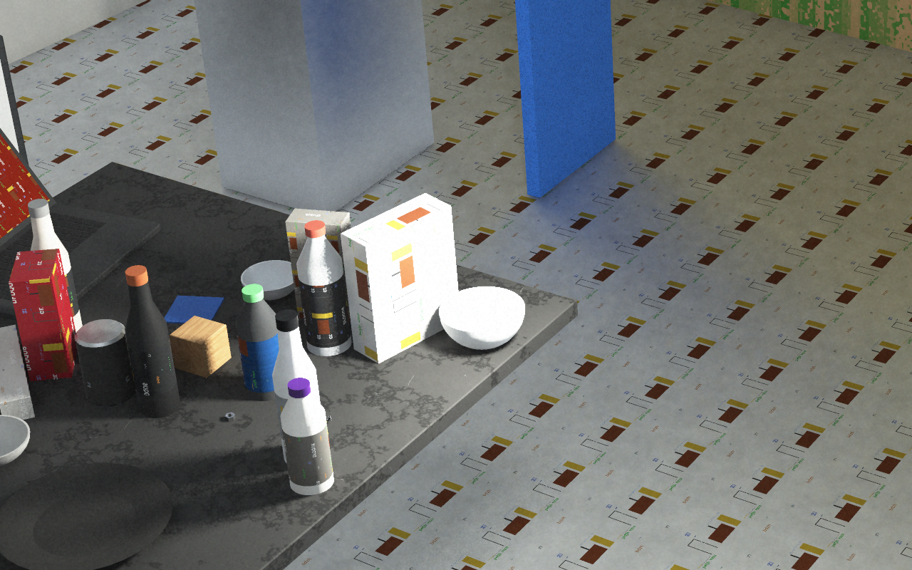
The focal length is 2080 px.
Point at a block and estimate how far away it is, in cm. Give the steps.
Location: (200, 346)
Opposite edges: (195, 315), (205, 377)
Apparent span = √((205 - 195)² + (377 - 315)²) = 63 px
Physical span ≈ 9.7 cm
Distance from the camera = focal length · physical span / apparent span = 2080 · 9.7 / 63 = 320.3 cm
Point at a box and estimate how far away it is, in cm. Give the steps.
Location: (43, 314)
Opposite edges: (31, 251), (56, 378)
Apparent span = √((56 - 31)² + (378 - 251)²) = 129 px
Physical span ≈ 19.6 cm
Distance from the camera = focal length · physical span / apparent span = 2080 · 19.6 / 129 = 316.0 cm
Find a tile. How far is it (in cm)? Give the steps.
Location: (192, 308)
Opposite edges: (169, 309), (217, 311)
Apparent span = √((217 - 169)² + (311 - 309)²) = 48 px
Physical span ≈ 7.7 cm
Distance from the camera = focal length · physical span / apparent span = 2080 · 7.7 / 48 = 333.7 cm
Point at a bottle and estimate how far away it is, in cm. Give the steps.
Location: (149, 350)
Opposite edges: (127, 345), (168, 337)
Apparent span = √((168 - 127)² + (345 - 337)²) = 42 px
Physical span ≈ 5.9 cm
Distance from the camera = focal length · physical span / apparent span = 2080 · 5.9 / 42 = 292.2 cm
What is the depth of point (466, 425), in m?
4.14
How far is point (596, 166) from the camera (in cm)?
503.5
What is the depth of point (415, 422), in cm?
294.9
